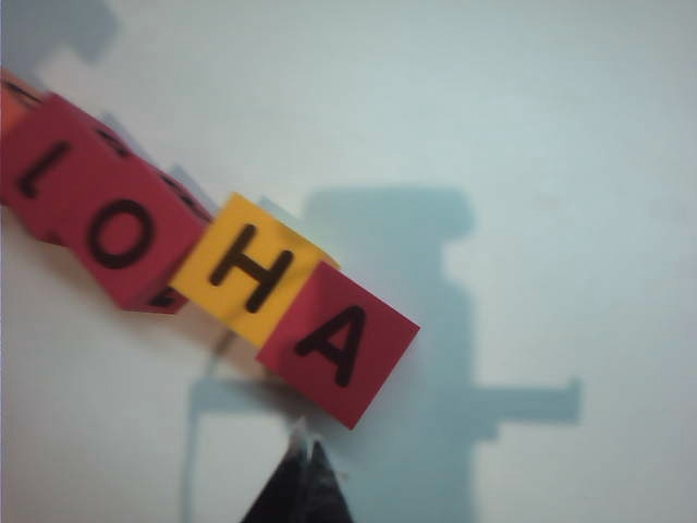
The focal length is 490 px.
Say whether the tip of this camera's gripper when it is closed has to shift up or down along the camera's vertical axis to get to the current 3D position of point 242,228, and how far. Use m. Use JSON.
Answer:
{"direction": "up", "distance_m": 0.051}

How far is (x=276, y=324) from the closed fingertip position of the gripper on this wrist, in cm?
11.7

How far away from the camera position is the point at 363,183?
266 mm

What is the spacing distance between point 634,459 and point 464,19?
0.240 metres

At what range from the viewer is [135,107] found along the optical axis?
0.283 metres

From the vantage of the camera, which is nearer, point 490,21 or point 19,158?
point 19,158

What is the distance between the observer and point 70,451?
262 millimetres

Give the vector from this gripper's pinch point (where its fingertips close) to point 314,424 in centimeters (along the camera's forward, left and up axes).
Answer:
(15.7, 1.2, -4.7)

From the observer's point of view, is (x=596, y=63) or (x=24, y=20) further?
(x=24, y=20)

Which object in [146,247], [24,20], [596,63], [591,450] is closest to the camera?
[146,247]

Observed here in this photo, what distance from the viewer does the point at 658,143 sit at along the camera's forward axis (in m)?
0.254

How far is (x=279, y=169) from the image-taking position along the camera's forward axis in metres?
0.271

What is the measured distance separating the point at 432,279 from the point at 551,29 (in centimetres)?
14.8

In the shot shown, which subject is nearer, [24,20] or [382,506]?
[382,506]

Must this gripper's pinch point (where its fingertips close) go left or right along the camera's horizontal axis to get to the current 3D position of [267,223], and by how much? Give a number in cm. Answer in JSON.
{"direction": "left", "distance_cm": 2.9}

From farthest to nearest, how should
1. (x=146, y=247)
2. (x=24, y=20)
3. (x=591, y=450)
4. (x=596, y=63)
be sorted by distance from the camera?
(x=24, y=20)
(x=596, y=63)
(x=591, y=450)
(x=146, y=247)

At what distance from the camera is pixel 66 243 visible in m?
0.222

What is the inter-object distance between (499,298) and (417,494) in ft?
0.344

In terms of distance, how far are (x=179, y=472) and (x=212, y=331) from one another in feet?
0.239

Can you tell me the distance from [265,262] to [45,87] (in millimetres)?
191

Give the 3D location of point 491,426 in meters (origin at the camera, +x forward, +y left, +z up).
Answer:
(0.245, -0.067, -0.082)

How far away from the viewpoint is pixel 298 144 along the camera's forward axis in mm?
272

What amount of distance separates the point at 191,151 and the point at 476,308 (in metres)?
0.177

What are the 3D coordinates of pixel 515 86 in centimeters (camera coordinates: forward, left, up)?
(26.4, -8.5, 9.2)

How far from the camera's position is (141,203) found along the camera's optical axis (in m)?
0.222

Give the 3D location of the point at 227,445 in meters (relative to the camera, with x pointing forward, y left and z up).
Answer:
(0.255, 0.065, -0.095)

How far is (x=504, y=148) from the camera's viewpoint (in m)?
0.261
